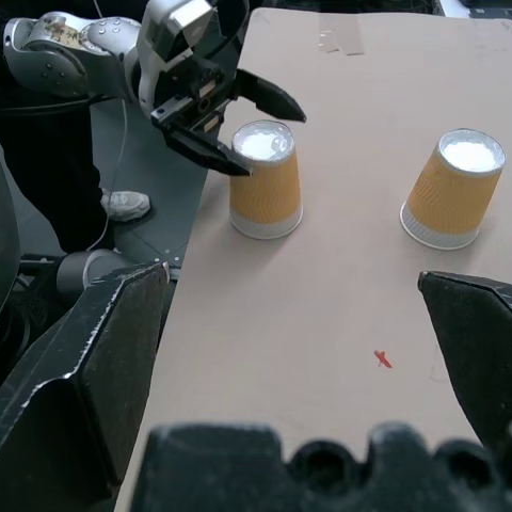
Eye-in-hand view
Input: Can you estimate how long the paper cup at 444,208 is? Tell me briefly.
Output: Judging from the image, the paper cup at 444,208 is about 101 mm long.
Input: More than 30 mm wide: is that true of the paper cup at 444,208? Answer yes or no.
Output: Yes.
